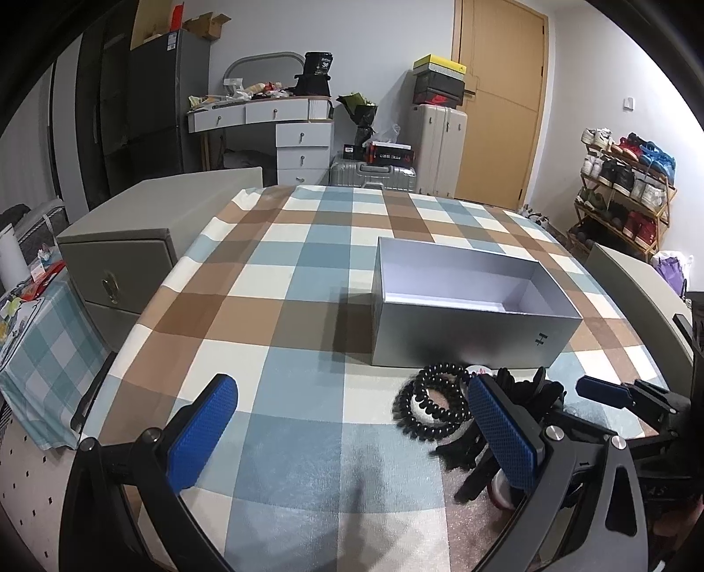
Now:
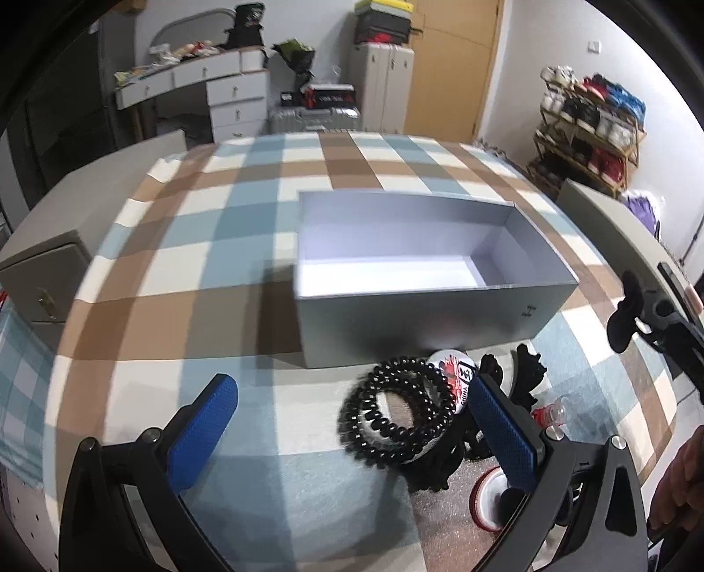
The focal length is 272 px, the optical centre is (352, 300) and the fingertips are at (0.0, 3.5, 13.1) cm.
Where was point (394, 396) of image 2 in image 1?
[436, 392]
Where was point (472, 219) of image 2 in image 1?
[505, 272]
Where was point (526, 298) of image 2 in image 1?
[539, 327]
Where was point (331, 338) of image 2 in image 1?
[396, 342]
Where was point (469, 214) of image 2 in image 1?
[503, 268]
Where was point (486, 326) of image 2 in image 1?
[509, 349]
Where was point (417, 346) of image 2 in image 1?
[457, 359]
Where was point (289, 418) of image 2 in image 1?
[355, 398]
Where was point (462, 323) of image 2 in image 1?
[491, 344]
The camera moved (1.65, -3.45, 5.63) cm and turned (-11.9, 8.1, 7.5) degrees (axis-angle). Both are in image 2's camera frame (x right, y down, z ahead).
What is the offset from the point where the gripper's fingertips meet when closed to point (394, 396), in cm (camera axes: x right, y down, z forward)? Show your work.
Match in image 1: (436, 392)
Lens distortion: small
Without the rotation = (436, 392) rotated by (11.9, -8.1, -7.5) degrees = (400, 322)
Shift in y = 322 - 396 = -74 px
Pixels from centre = 322 - 300 = 22 px
Depth = (focal length * move down - pixels from centre * move ahead) / shift = (272 * (-3.45) - 22 * 5.63) / (-74) = (-938.4 - 123.86) / (-74) = -1062.26 / (-74) = 14.4 cm
Right of the camera ~ 2.3 cm
Down from the camera ~ 5.3 cm
From the fingertips = (right, down, depth) - fingertips = (2.3, 5.3, 14.4) - (0.0, 3.5, 13.1) = (2.3, 1.8, 1.3) cm
Would the fingertips close on that exact spot? no
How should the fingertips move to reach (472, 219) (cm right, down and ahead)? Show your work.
Match in image 1: (505, 272)
Lens distortion: too large to triangulate
Depth by eye ~ 20.6 cm
Right of the camera ~ 10.1 cm
Down from the camera ~ -6.9 cm
From the fingertips = (right, down, depth) - fingertips = (10.1, -6.9, 20.6) - (0.0, 3.5, 13.1) = (10.1, -10.4, 7.5) cm
Would the fingertips close on that exact spot? no
